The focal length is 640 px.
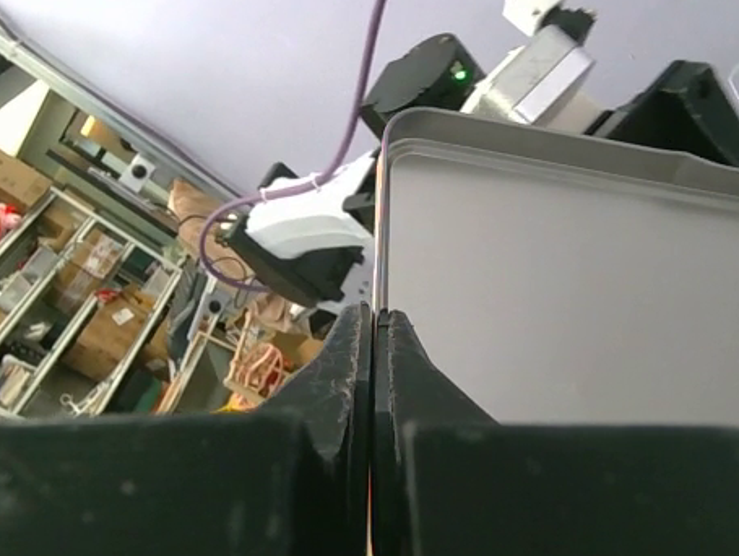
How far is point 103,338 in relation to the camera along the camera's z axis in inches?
153.05

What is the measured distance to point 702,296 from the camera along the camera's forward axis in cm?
18.2

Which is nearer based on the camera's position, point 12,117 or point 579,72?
point 579,72

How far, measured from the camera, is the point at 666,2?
0.725 metres

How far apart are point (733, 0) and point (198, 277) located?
88.0cm

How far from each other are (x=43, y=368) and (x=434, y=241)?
394.7cm

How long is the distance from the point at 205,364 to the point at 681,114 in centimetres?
402.4

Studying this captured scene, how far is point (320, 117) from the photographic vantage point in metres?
0.935

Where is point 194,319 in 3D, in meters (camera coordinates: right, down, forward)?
(-0.274, 0.064, 1.013)

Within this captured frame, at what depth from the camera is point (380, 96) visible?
13.42 inches

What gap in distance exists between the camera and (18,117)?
4.175m

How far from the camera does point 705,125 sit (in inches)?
10.31

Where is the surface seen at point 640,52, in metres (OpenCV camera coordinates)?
(0.342, -0.283, 0.773)

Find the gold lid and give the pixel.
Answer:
(632, 324)

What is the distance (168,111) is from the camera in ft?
3.218

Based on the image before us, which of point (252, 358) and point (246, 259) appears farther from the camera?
point (252, 358)

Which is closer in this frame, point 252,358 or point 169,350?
point 169,350
